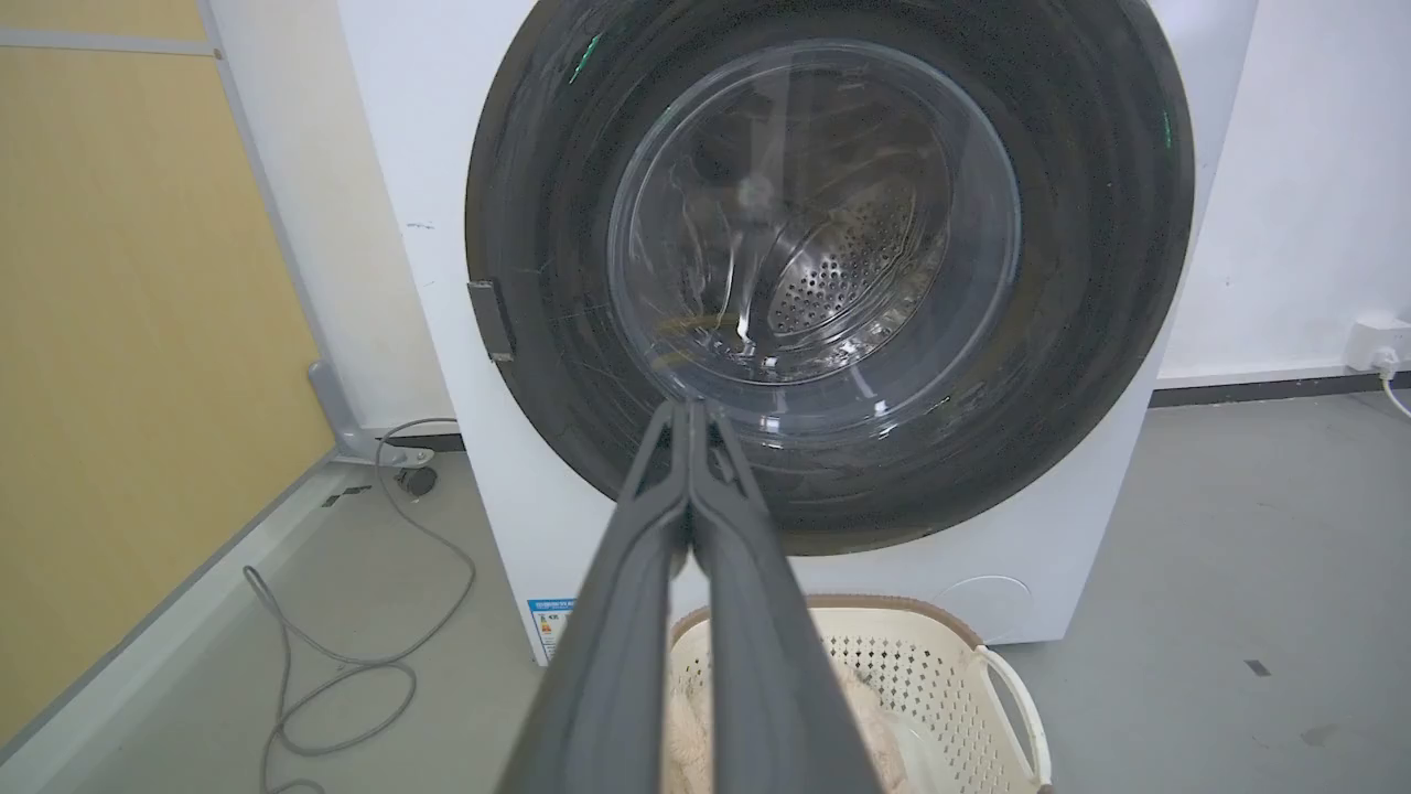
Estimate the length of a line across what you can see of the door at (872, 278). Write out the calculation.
Real size: about 48.9 cm
Endpoints: (471, 278), (1178, 278)
Size in pixels = 1178 - 471 = 707 px
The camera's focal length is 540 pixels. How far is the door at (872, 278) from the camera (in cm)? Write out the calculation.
Depth = focal length * real size / size in pixels = 540 * 48.9 / 707 = 37.3 cm
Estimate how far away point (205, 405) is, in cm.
78.7
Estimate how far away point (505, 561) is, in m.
0.555
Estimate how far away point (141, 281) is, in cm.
70.1
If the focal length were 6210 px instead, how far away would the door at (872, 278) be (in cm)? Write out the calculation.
Depth = focal length * real size / size in pixels = 6210 * 48.9 / 707 = 429.5 cm
